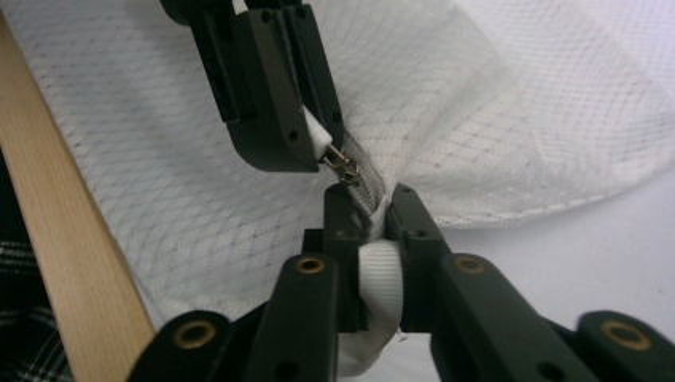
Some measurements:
pixel (x=159, y=139) depth = 15.3 cm
lens-to-pixel (x=575, y=290) distance = 14.3 cm
nearest pick (pixel (x=621, y=339), pixel (x=452, y=148)) = pixel (x=621, y=339)
